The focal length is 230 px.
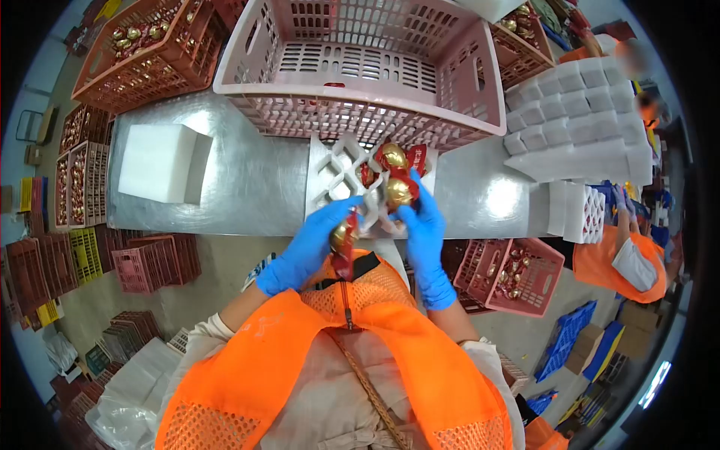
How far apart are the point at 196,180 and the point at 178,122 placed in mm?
197

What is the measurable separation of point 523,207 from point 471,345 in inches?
20.27

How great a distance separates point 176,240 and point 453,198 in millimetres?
1323

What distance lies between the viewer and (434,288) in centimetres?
32.7

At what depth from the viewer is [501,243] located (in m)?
0.688

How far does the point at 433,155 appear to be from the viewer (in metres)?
0.461

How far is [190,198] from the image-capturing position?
1.605 ft

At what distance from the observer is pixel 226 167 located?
1.633ft

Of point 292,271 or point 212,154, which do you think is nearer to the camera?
point 292,271

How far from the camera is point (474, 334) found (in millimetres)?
327

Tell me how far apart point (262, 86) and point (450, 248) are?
1031mm

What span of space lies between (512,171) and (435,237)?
0.478 meters

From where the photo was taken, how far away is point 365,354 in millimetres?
208

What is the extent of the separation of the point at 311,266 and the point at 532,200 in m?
0.708

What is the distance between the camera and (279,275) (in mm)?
312

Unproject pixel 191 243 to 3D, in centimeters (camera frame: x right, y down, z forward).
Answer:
(-94.1, 13.1, 116.5)

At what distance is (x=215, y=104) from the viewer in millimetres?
475

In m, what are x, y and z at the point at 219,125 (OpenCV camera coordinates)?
(-0.321, -0.245, 0.482)

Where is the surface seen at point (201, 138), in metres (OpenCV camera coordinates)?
(-0.366, -0.209, 0.468)
